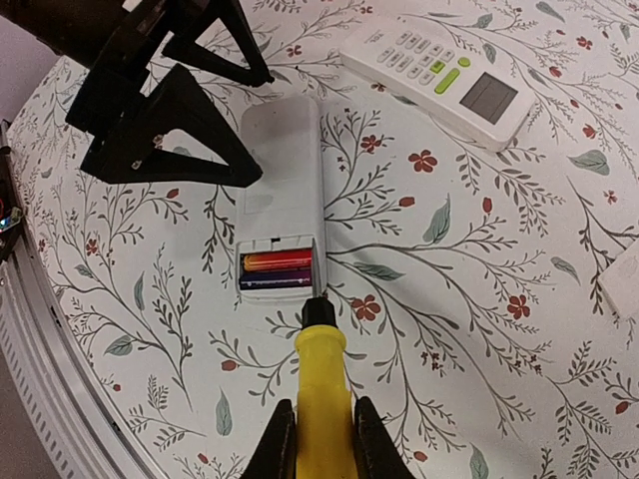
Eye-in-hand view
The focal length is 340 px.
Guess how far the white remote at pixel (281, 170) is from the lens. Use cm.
Close to 20.2 cm.
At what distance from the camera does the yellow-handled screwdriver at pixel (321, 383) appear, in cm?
The depth is 9.5 cm.
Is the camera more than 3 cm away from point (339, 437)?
Yes.
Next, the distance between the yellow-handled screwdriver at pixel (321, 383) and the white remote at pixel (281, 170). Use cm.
About 13.8 cm apart.
